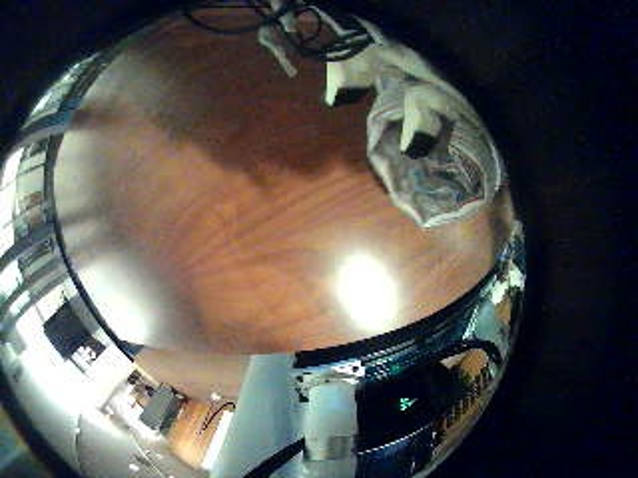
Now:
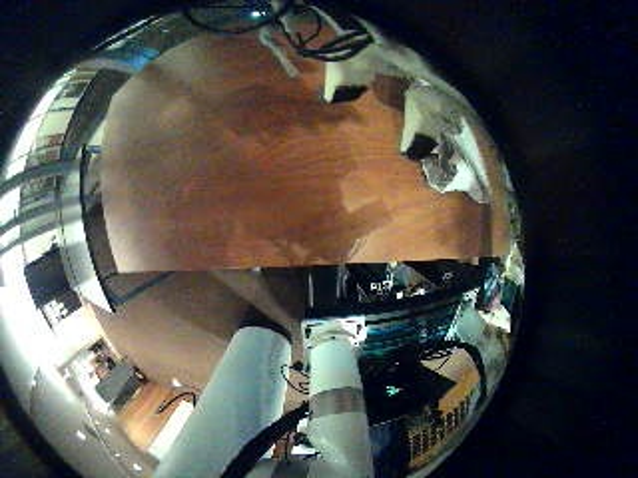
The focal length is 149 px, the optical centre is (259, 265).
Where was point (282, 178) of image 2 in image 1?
[193, 277]
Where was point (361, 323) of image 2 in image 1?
[357, 365]
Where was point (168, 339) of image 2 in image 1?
[198, 360]
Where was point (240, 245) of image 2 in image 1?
[193, 339]
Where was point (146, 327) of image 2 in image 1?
[175, 354]
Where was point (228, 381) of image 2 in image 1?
[256, 398]
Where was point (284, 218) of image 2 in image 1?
[217, 318]
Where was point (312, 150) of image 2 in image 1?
[210, 228]
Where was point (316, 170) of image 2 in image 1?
[227, 258]
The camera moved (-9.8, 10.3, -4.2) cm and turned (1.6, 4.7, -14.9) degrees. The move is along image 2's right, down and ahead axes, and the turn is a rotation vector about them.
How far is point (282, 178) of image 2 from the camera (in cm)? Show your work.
In image 1: (193, 277)
Lens distortion: too large to triangulate
Depth ~ 16.3 cm
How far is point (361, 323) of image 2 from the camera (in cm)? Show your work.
In image 1: (357, 365)
Lens distortion: too large to triangulate
Depth ~ 24.6 cm
